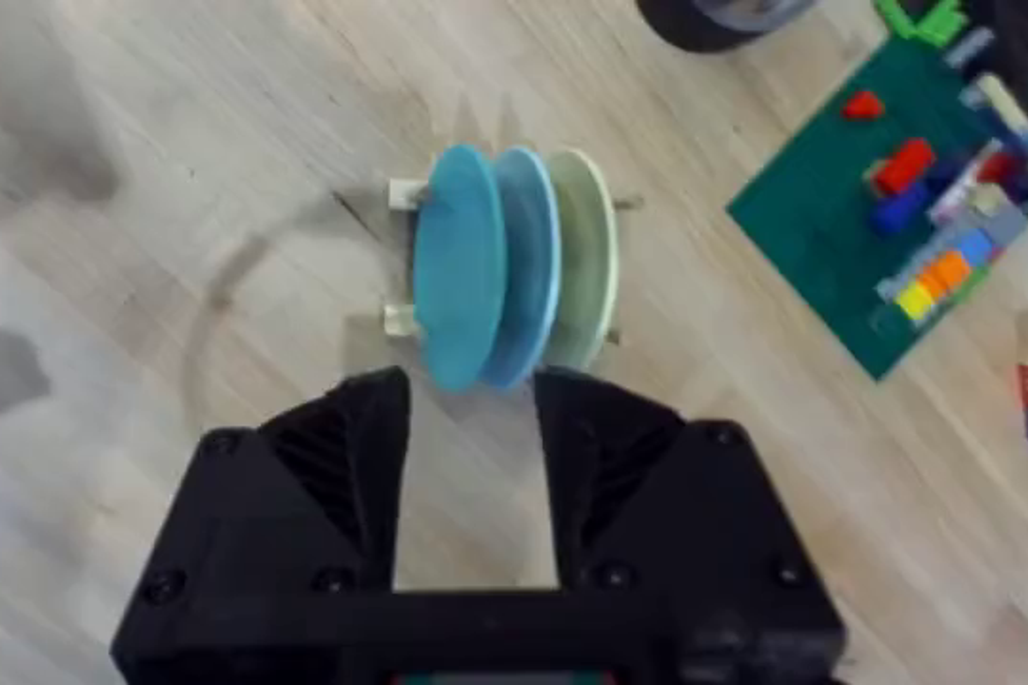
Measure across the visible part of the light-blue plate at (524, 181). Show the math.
Real size ≈ 9.8 cm
Edges: (517, 386), (532, 152)
Size in the image = √((532 - 517)² + (386 - 152)²) = 234 px
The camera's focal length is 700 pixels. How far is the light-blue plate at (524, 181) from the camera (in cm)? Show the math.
Distance = focal length × real size / size in the image = 700 × 9.8 / 234 = 29.3 cm
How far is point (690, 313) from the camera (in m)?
0.420
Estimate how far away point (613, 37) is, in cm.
38.4
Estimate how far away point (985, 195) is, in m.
0.365
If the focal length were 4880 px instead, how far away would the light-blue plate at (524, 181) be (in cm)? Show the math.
Distance = focal length × real size / size in the image = 4880 × 9.8 / 234 = 204.4 cm
